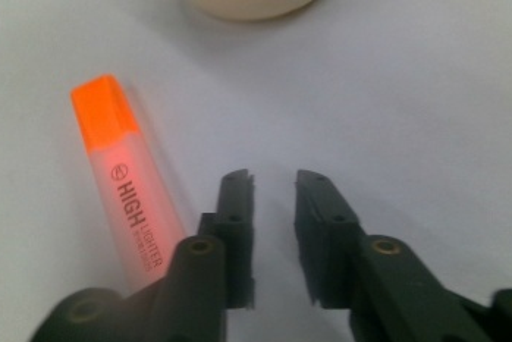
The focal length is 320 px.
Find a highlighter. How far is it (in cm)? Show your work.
Position in the image: (144, 222)
Edges: (98, 190), (156, 170)
Span in the image = √((156 - 98)² + (190 - 170)²) = 61 px
Physical span ≈ 2.4 cm
Depth = focal length · physical span / span in the image = 320 · 2.4 / 61 = 12.6 cm
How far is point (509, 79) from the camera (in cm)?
14.1
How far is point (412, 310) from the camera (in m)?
0.05
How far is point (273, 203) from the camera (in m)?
0.13
